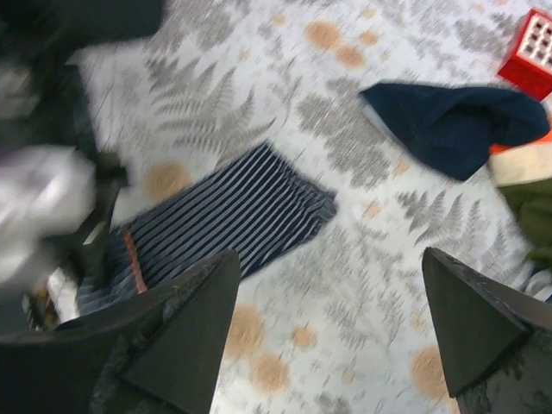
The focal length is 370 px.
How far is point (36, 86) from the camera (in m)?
0.18
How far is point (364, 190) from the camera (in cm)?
36.4
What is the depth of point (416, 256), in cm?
35.0
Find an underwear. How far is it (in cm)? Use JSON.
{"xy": [222, 216], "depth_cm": 33.1}
